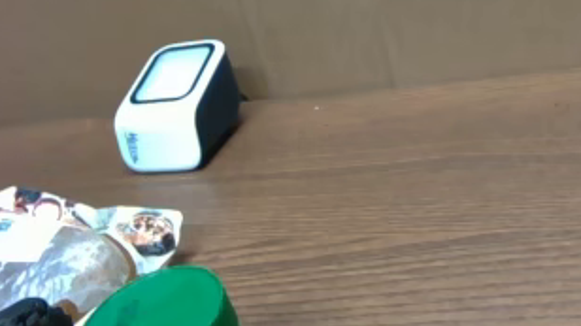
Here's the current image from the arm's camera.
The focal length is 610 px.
Prompt: distance camera point x=463, y=179
Response: 45.9 cm.

Prompt: Please verify whether the lens is less than 20 cm from point x=306, y=306.
Response: No.

Prompt: Roughly how far is point x=8, y=98 from point x=504, y=191 in the actual scene?
Response: 69.5 cm.

Prompt: For this image, determine the depth of point x=8, y=98.
Response: 87.2 cm.

